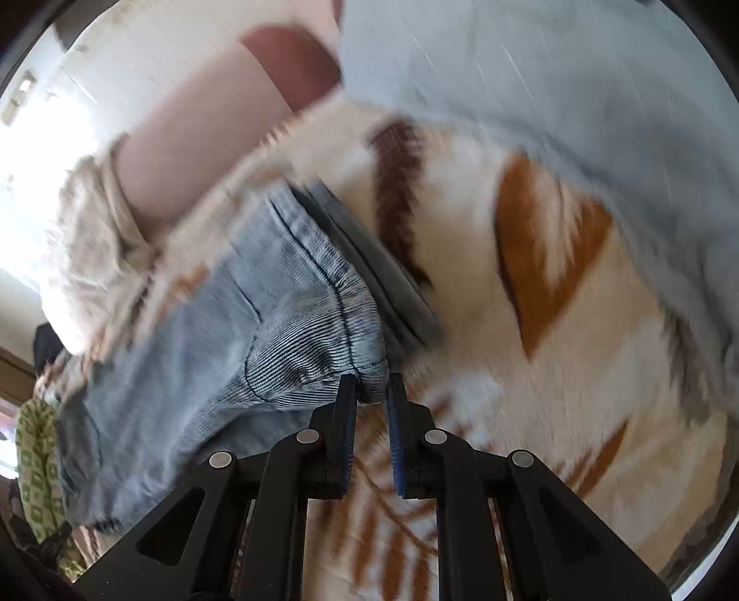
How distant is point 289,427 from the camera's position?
0.139 m

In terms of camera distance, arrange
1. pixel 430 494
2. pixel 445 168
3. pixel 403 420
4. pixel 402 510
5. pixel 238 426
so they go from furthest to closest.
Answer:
pixel 445 168, pixel 238 426, pixel 402 510, pixel 403 420, pixel 430 494

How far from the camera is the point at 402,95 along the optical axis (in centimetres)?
24.1

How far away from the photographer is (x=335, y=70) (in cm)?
37.4

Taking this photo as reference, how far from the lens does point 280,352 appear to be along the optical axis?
0.123 m

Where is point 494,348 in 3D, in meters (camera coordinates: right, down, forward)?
(0.064, 0.020, 0.131)

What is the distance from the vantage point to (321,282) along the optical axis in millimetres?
136

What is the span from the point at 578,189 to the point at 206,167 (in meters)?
0.515

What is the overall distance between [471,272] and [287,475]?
0.137m

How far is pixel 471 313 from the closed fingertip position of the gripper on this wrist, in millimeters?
66

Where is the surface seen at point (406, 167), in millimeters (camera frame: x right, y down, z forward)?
(32, -116, 212)

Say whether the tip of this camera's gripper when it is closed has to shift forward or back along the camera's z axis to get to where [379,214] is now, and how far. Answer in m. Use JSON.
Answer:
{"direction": "forward", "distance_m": 0.070}

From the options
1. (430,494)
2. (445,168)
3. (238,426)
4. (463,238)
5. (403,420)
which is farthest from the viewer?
(445,168)

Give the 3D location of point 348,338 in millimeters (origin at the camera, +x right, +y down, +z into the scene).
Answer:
(-8, 13, 118)

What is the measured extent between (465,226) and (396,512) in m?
0.167

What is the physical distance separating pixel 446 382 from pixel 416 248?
8.6 cm

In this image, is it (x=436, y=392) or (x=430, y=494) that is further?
(x=436, y=392)

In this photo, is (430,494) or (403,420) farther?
(403,420)

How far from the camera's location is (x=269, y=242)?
15.4 centimetres

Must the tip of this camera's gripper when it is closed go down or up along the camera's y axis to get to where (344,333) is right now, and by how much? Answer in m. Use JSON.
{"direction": "up", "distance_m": 0.026}

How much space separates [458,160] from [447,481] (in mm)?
214

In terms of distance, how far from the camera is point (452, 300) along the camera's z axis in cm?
15.1

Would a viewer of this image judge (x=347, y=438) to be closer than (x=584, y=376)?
Yes

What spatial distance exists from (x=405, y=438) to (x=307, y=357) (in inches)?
2.34

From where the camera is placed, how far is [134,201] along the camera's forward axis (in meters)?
0.363

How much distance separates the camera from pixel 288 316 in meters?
0.128

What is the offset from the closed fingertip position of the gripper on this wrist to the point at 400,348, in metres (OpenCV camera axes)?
(0.016, -0.016, 0.015)
